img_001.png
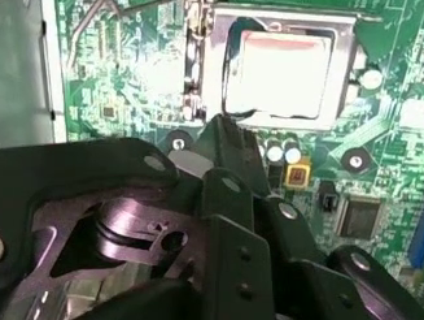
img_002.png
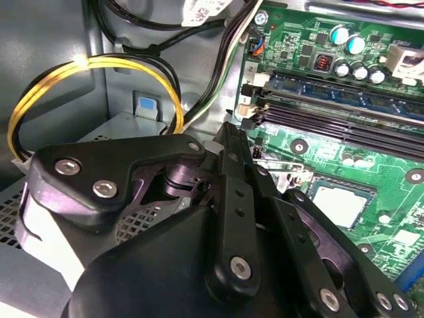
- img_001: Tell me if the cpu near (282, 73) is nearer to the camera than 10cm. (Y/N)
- N
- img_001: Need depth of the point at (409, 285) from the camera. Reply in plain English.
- About 25.0cm.
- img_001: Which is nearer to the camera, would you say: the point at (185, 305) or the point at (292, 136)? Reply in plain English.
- The point at (185, 305) is nearer.
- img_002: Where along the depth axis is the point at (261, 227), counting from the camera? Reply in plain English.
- About 9.3cm from the camera.
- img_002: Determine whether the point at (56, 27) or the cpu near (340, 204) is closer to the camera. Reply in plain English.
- Should be the point at (56, 27).
